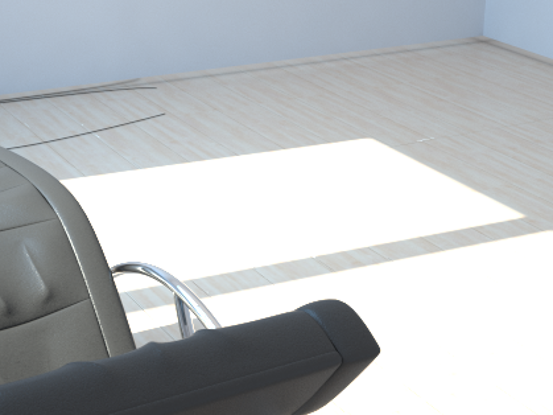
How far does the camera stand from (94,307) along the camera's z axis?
9.99 ft

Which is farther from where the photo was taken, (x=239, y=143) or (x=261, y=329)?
(x=239, y=143)

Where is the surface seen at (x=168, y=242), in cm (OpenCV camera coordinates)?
(-43, 14, 472)

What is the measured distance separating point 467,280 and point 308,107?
2.30m

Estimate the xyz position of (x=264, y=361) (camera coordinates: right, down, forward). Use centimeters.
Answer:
(-2, 25, 193)

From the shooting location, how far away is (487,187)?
17.5 ft

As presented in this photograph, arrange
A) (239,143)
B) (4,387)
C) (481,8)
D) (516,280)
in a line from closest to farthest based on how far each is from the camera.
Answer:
(4,387)
(516,280)
(239,143)
(481,8)

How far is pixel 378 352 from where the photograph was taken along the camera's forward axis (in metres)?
2.01

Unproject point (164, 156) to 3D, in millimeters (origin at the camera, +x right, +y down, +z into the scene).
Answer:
(-536, -246, 5684)

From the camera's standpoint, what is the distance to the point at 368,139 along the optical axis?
19.6 ft

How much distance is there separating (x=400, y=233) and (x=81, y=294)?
2046mm

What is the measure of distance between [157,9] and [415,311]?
3219mm

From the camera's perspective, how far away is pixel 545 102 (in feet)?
21.8

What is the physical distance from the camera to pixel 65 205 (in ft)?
10.5

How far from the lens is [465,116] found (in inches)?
251

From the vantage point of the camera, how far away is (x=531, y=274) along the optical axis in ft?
14.6

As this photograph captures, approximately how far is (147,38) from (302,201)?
207cm

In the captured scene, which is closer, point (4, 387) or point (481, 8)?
point (4, 387)

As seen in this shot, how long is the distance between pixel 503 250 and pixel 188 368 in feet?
9.76

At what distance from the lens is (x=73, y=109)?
6.39 meters

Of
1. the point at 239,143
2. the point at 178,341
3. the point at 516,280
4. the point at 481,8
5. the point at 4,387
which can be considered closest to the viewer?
the point at 4,387

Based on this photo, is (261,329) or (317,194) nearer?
(261,329)

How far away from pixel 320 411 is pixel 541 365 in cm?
79
